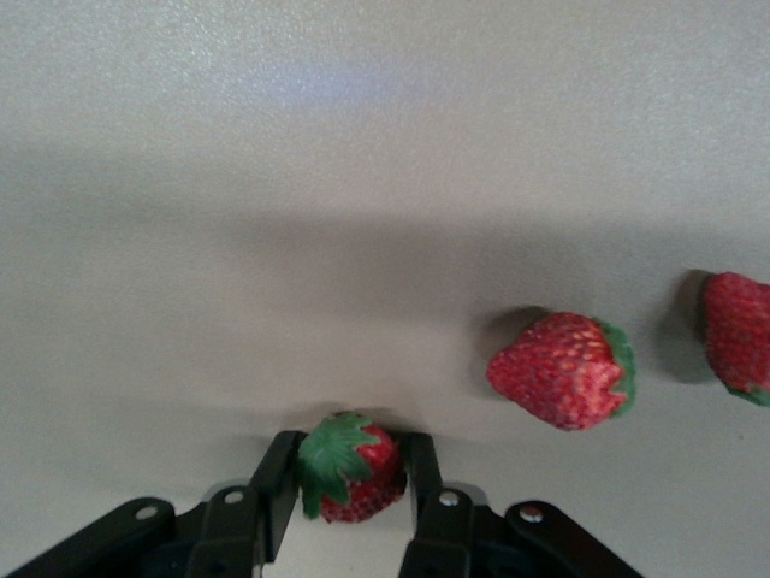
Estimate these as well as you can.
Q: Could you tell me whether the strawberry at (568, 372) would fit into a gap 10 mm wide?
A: no
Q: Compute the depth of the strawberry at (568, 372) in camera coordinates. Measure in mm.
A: Roughly 119 mm.
